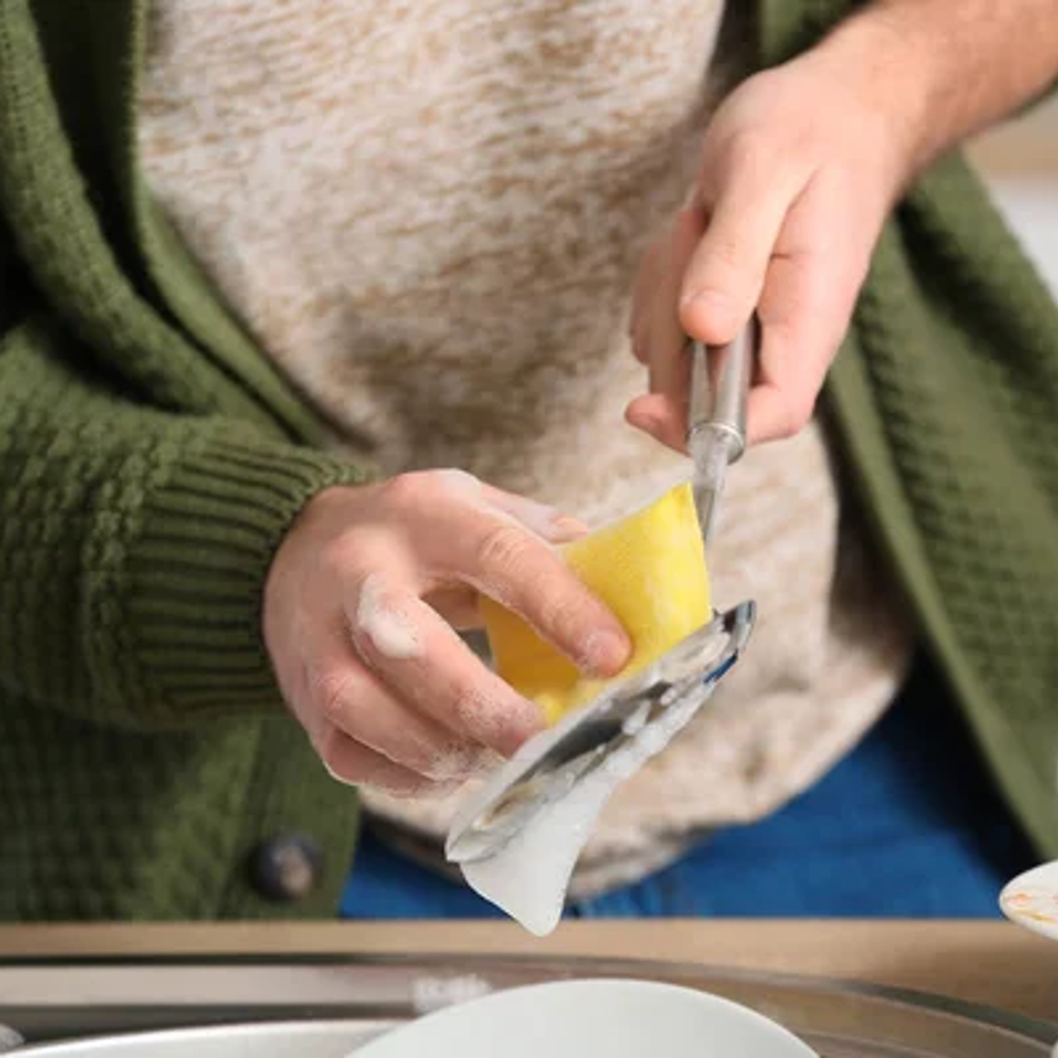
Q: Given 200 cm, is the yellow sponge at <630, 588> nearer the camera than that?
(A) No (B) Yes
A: (B) Yes
